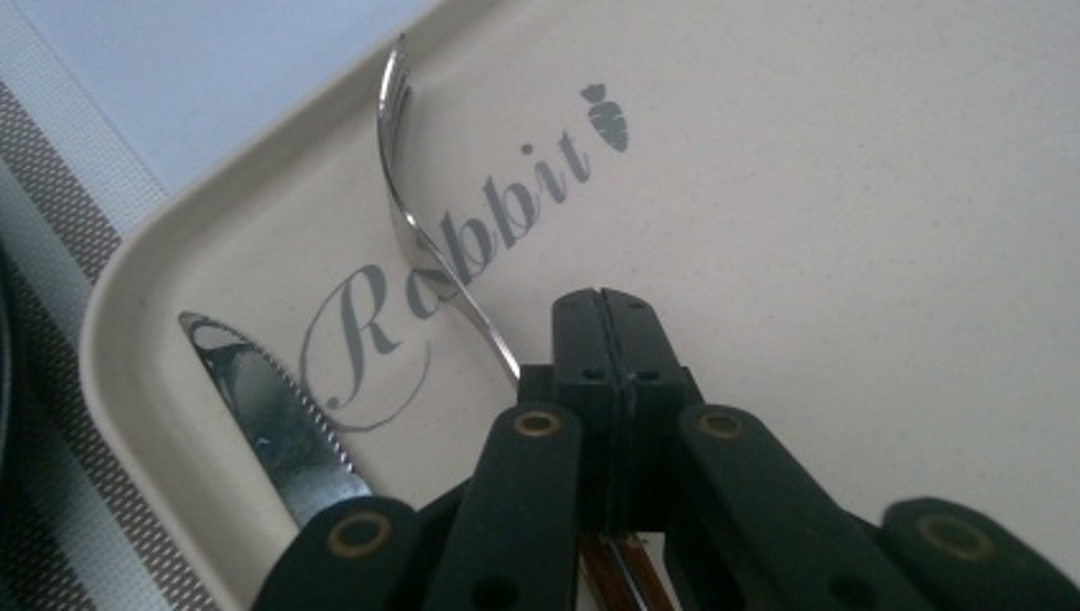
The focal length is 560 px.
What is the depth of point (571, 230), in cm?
13.0
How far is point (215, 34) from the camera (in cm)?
15.5
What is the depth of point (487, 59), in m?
0.143
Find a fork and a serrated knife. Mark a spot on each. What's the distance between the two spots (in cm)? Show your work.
Fork: pixel (390, 138), depth ≈ 13.6 cm
Serrated knife: pixel (273, 423), depth ≈ 11.8 cm
Difference in the image plane ≈ 7.0 cm
Depth difference = 13.6 - 11.8 = 1.8 cm
Distance = sqrt(difference in the image plane^2 + depth difference^2) = sqrt(7.0^2 + 1.8^2) = 7.2 cm
